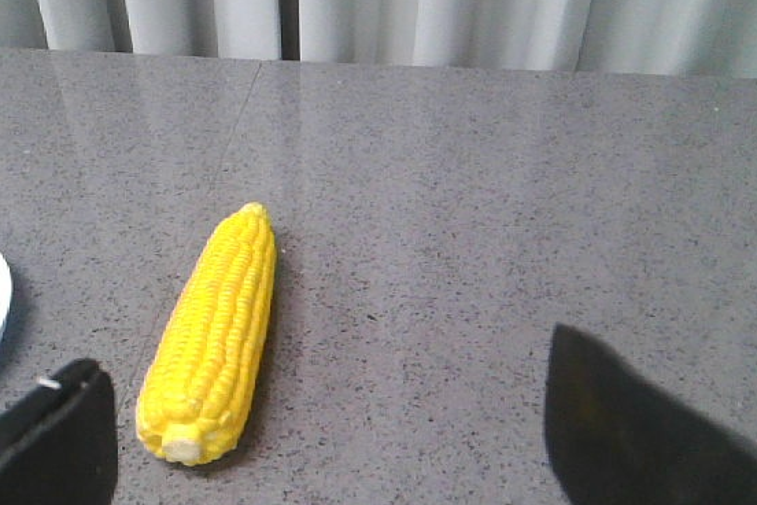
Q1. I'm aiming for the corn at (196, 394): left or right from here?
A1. left

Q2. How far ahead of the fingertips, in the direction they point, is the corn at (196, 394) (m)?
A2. 0.146

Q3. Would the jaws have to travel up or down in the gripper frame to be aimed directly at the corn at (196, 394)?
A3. down

